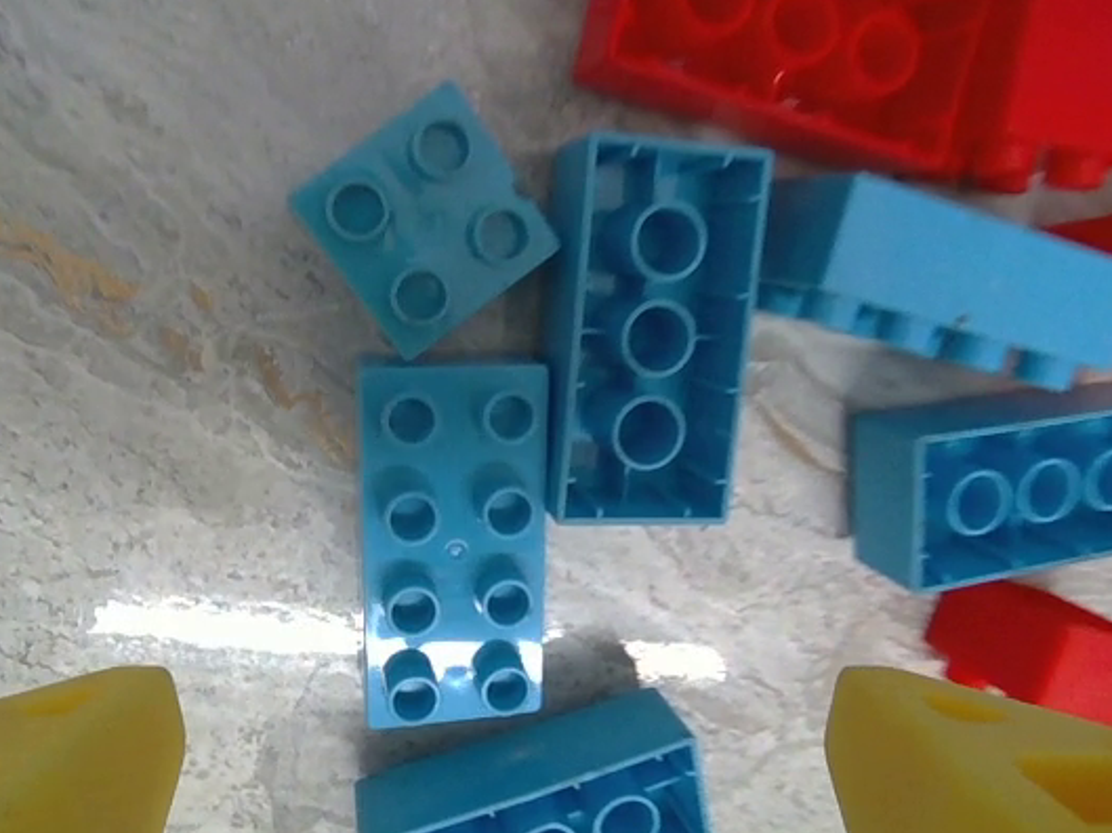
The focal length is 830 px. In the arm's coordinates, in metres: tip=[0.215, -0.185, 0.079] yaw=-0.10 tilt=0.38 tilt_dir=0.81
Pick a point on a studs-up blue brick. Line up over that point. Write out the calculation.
Studs-up blue brick: pixel (455, 539)
Going straight down, the gripper lands at: (435, 568)
Error right in the image ≈ 0.004 m
Error up in the image ≈ 0.004 m
Image right, in the arm's axes = (cos(yaw), sin(yaw)) = (cos(-0.10), sin(-0.10)) = (0.995, -0.100)
Image up, in the arm's axes = (-sin(yaw), cos(yaw)) = (0.100, 0.995)
Move = error right · image right + error up · image up = 0.004 · (0.995, -0.100) + 0.004 · (0.100, 0.995) = (0.004, 0.004) m
New position = tip + move = (0.215, -0.185) + (0.004, 0.004) = (0.219, -0.181) m
Distance to move = √(0.004² + 0.004²) = 0.006 m
Lined up to begin with (within 0.02 m)? 0.006 < 0.02, so yes
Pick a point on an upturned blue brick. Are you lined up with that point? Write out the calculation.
Upturned blue brick: pixel (534, 823)
Going straight down, the gripper lands at: (435, 568)
Error right in the image ≈ 0.017 m
Error up in the image ≈ -0.051 m
Image right, in the arm's axes = (cos(yaw), sin(yaw)) = (cos(-0.10), sin(-0.10)) = (0.995, -0.100)
Image up, in the arm's axes = (-sin(yaw), cos(yaw)) = (0.100, 0.995)
Move = error right · image right + error up · image up = 0.017 · (0.995, -0.100) + (-0.051) · (0.100, 0.995) = (0.012, -0.052) m
New position = tip + move = (0.215, -0.185) + (0.012, -0.052) = (0.227, -0.237) m
Distance to move = √(0.012² + (-0.052)²) = 0.053 m
Lined up (within 0.02 m)? 0.053 ≥ 0.02, so no
